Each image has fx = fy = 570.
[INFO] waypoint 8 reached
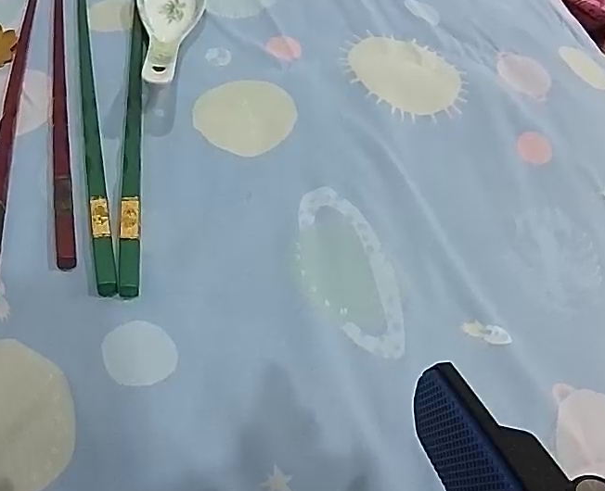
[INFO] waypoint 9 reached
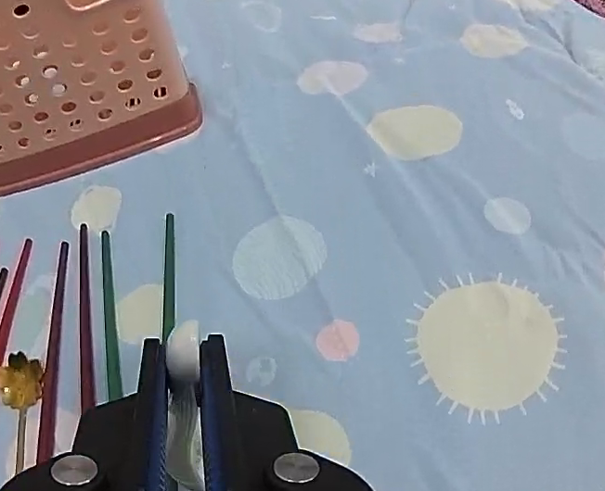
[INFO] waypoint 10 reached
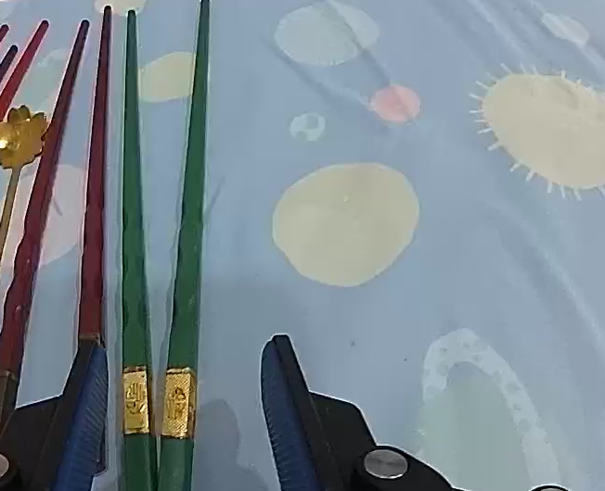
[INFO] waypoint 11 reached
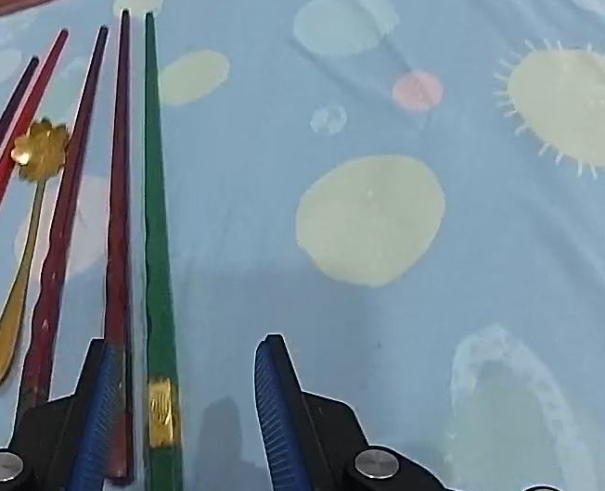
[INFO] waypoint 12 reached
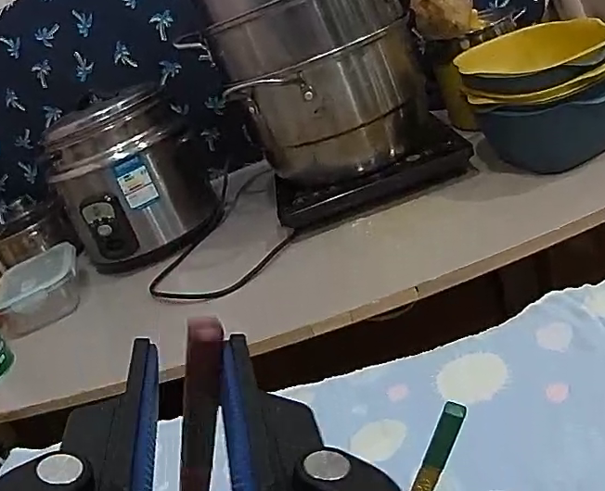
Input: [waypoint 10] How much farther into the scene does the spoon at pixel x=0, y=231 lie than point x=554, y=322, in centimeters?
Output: about 3 cm
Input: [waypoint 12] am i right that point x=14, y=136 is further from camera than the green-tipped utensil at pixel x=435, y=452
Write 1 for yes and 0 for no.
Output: 1
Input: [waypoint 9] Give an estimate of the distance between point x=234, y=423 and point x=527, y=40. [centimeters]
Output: about 37 cm
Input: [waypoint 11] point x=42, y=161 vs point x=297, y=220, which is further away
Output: point x=42, y=161
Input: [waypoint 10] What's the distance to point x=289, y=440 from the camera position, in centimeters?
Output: about 10 cm
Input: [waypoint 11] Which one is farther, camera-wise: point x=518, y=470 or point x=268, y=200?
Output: point x=268, y=200
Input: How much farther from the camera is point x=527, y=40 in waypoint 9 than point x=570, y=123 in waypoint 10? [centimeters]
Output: 17 cm
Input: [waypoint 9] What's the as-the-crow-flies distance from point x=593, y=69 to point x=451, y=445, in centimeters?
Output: about 26 cm
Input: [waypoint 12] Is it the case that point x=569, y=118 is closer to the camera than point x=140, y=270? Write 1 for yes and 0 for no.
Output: 1
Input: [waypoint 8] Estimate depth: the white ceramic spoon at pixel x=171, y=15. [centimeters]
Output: about 28 cm
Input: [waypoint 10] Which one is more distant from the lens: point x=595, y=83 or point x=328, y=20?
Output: point x=328, y=20
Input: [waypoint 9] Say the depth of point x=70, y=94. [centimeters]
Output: about 31 cm
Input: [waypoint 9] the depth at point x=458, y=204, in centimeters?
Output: about 28 cm
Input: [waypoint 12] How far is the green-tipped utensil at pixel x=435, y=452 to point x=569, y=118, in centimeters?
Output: about 57 cm
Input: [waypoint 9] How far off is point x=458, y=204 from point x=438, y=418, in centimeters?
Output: about 11 cm
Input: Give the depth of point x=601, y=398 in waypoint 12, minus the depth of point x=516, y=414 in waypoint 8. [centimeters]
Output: 20 cm
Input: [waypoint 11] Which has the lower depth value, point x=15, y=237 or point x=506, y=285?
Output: point x=506, y=285
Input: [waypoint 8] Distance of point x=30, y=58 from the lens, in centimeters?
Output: about 25 cm
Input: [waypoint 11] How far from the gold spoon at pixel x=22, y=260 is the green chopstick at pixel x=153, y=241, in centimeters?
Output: about 5 cm
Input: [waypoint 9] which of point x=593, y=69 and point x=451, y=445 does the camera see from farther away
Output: point x=593, y=69
